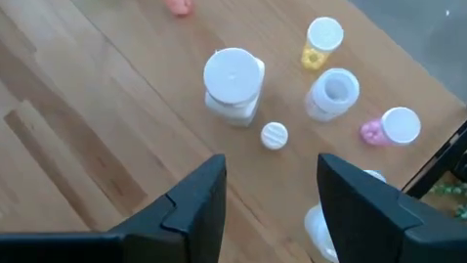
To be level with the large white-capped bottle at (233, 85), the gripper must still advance 11.0 centimeters.
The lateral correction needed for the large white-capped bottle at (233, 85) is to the left.
